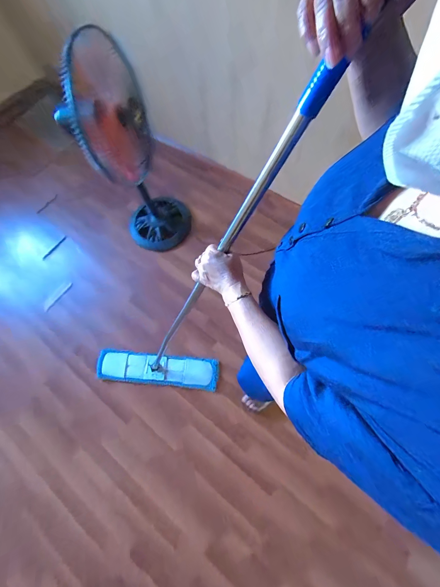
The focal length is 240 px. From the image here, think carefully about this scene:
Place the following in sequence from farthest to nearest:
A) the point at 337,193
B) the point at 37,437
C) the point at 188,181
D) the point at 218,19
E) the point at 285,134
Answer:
the point at 188,181
the point at 37,437
the point at 218,19
the point at 285,134
the point at 337,193

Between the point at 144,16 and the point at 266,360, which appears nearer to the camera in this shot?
the point at 266,360

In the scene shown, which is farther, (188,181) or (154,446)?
(188,181)

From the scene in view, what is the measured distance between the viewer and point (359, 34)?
0.200 metres

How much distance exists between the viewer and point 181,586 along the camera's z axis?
1030 millimetres

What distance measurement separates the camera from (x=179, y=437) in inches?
50.00

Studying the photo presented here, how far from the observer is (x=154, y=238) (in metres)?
1.513

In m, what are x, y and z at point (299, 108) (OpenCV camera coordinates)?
(0.090, -0.208, 0.266)

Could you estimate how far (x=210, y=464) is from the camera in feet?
4.087

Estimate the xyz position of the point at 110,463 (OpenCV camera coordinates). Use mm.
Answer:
(-515, 798, 1160)

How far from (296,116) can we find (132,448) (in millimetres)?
1424

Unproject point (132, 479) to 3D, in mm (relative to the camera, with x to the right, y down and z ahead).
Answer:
(-402, 858, 1145)

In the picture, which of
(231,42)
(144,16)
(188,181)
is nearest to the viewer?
(144,16)

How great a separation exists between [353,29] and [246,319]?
1.124 feet

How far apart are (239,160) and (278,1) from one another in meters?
0.710

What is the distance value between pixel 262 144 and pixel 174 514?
210.7 centimetres

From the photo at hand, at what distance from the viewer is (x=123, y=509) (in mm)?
1089

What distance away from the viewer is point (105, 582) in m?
1.085

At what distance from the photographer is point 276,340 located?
14.42 inches

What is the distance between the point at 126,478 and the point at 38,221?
1.554m

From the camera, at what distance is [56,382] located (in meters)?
1.307

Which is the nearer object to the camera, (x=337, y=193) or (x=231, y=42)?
(x=337, y=193)

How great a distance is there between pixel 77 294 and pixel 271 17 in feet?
5.432
